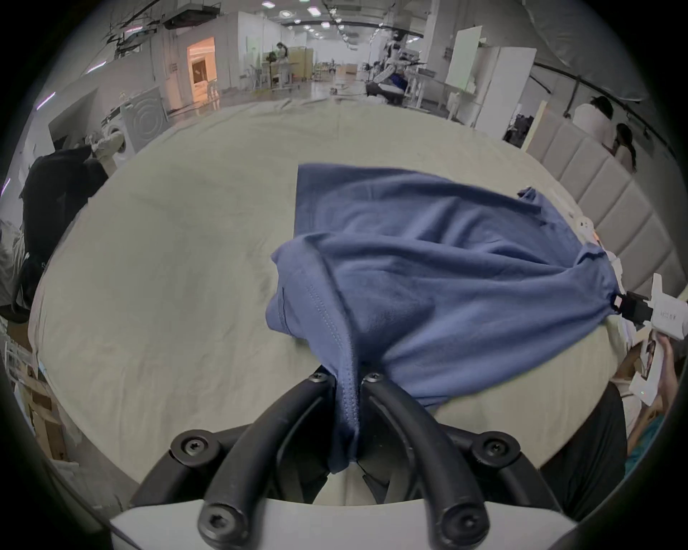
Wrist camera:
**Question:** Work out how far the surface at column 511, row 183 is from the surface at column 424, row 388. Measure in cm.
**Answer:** That's roughly 56.6 centimeters.

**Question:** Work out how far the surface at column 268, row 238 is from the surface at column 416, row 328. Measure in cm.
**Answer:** That's roughly 16.4 centimeters.

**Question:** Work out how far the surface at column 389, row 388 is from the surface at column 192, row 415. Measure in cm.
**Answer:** That's roughly 15.3 centimeters.

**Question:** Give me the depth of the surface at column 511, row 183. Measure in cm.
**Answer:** Approximately 38.3 centimeters.

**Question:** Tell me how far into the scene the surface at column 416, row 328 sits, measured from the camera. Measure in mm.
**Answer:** Roughly 144 millimeters from the viewpoint.

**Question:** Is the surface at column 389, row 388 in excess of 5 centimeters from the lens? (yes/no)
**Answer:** Yes

